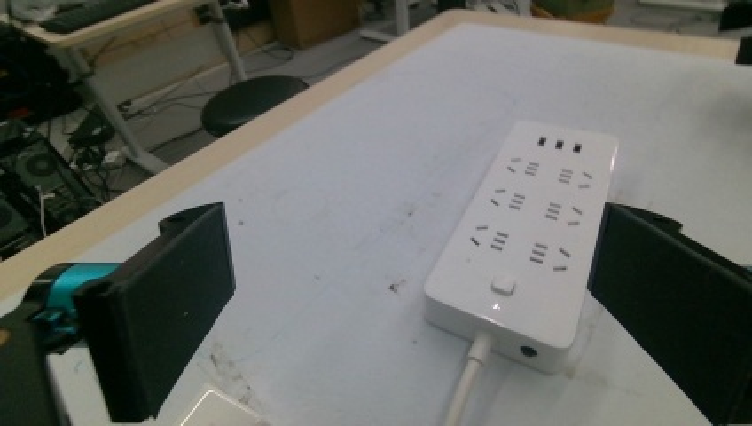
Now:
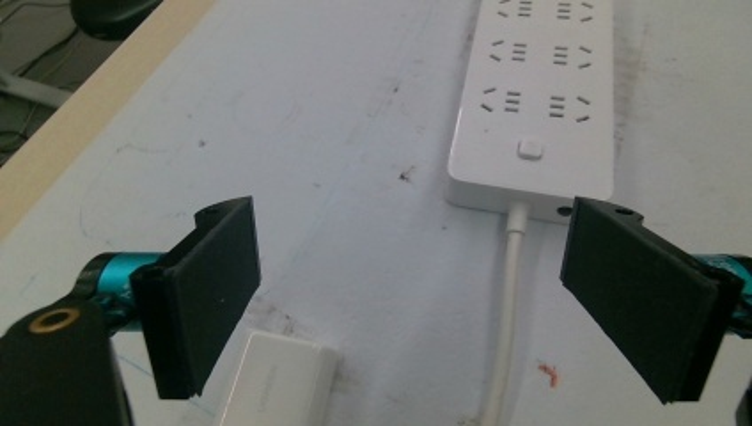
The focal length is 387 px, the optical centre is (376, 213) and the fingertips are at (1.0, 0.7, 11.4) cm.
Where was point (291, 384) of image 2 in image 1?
out of view
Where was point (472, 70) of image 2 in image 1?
[472, 208]
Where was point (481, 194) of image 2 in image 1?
[451, 316]
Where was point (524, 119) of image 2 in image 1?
[505, 258]
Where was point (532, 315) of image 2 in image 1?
out of view
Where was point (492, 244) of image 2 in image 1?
[454, 368]
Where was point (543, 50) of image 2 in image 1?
[538, 204]
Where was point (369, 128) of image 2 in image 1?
[377, 240]
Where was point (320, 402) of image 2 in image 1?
out of view
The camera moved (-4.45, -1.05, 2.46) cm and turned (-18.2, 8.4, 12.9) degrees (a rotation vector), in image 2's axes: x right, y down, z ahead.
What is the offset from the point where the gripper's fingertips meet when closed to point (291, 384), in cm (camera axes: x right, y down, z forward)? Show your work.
In image 1: out of view, so can't triangulate
Depth by eye ≈ 18.0 cm
Right of the camera ≈ -4.0 cm
Down from the camera ≈ 8.1 cm
Offset = (right, down, depth) - fingertips = (-4.0, 8.1, 18.0) - (1.0, 0.7, 11.4) = (-5.0, 7.4, 6.6) cm
Would the fingertips close on that exact spot? no
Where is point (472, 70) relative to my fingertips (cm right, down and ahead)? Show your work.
In image 1: (472, 208)
Lens distortion: small
Corrected for the turn = (472, 208) rotated by (18.2, -8.4, -12.9) degrees = (400, 66)
Shift in x = 400 - 472 = -72 px
Pixels from centre = 400 - 376 = 24 px
Depth = (focal length * move right - pixels from centre * move ahead) / shift = (387 * (-4.45) - 24 * 2.46) / (-72) = (-1722.15 - 59.04) / (-72) = -1781.19 / (-72) = 24.7 cm
Right of the camera = (x - centre x) * depth / focal length = (472 - 376) * 24.7 / 387 = 6.1 cm
Down from the camera = (y - centre y) * depth / focal length = (70 - 213) * 24.7 / 387 = -9.1 cm
Offset = (right, down, depth) - fingertips = (6.1, -9.1, 24.7) - (1.0, 0.7, 11.4) = (5.1, -9.8, 13.3) cm
Would the fingertips close on that exact spot? no
